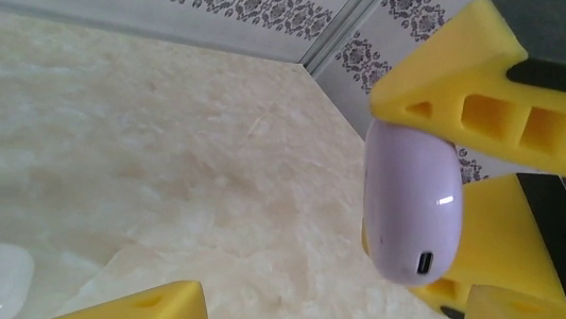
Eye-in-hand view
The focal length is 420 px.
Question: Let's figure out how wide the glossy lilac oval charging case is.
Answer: 2.5 cm

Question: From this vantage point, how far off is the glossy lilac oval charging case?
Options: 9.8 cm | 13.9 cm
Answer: 9.8 cm

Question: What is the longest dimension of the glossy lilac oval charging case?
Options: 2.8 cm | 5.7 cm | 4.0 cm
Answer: 4.0 cm

